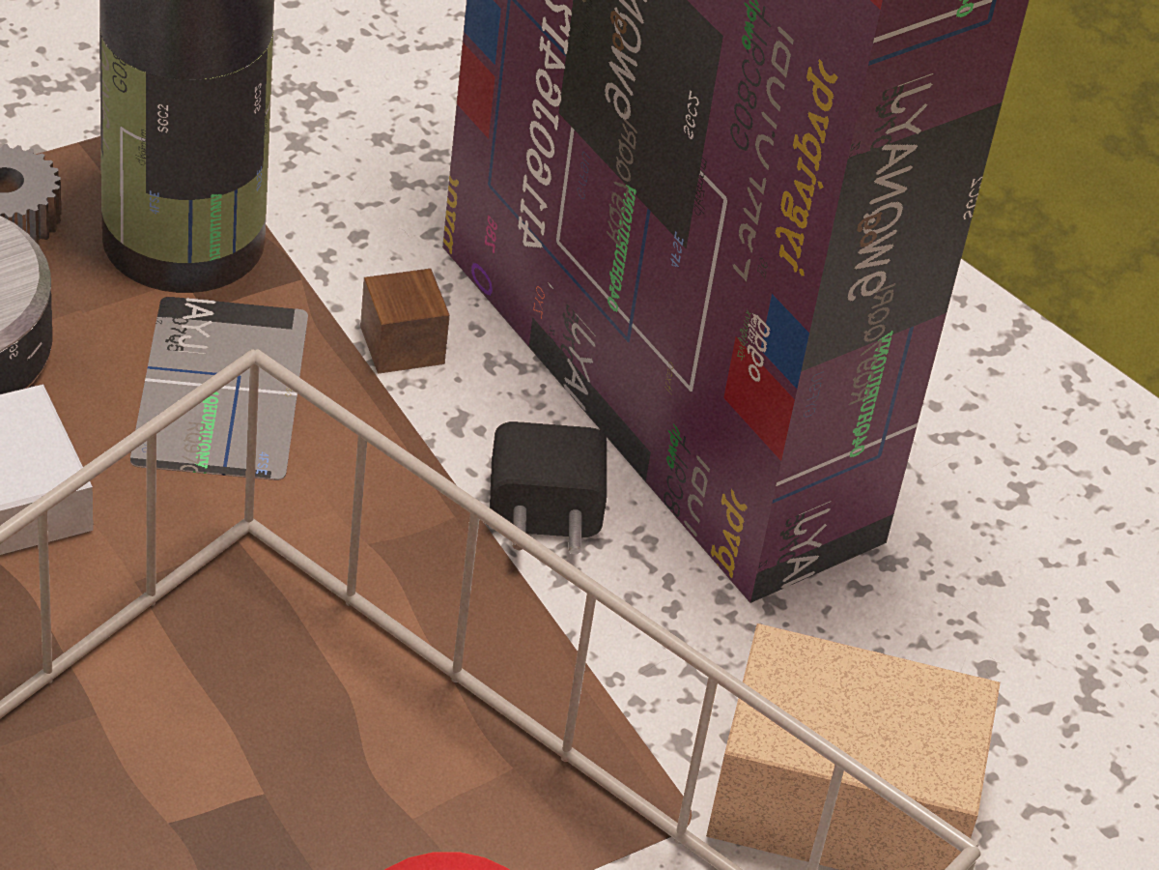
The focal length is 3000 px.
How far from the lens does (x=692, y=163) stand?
3.135ft

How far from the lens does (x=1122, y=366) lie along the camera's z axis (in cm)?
216.1

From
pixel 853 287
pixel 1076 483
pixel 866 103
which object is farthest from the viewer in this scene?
pixel 1076 483

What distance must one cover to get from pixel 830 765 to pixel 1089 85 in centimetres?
155.1

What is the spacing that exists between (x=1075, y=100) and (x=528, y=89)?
4.627ft

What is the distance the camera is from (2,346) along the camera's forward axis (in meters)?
1.026

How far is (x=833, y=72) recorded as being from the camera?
871 millimetres

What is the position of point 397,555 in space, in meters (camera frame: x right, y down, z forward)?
(-0.062, 0.041, 1.020)

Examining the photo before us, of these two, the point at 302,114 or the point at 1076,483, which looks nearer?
the point at 1076,483

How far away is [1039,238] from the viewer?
2.250 metres

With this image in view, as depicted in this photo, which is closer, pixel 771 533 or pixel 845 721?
pixel 845 721

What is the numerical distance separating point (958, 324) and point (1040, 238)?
44.97 inches

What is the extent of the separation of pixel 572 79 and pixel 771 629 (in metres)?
0.197

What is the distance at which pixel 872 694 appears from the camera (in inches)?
37.06

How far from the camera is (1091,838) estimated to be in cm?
96.6

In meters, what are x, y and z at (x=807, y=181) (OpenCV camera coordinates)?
(0.069, -0.076, 0.902)

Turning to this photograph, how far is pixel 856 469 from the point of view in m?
1.002
